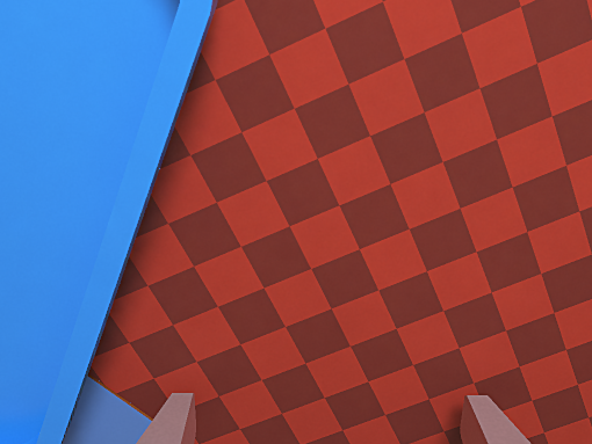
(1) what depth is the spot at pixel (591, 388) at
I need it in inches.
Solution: Depth: 6.0 inches.
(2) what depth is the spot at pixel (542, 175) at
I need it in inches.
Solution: Depth: 5.0 inches.
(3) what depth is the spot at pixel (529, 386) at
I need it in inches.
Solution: Depth: 6.0 inches.
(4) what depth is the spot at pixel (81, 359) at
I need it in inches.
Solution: Depth: 5.0 inches.
